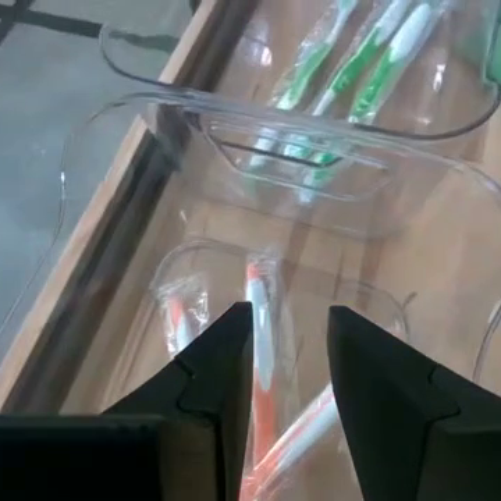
best vertical move in the frame to get away from the toothbrush at x=313, y=53: down
Direction to move the gripper sideways, toward the toothbrush at x=313, y=53: right.
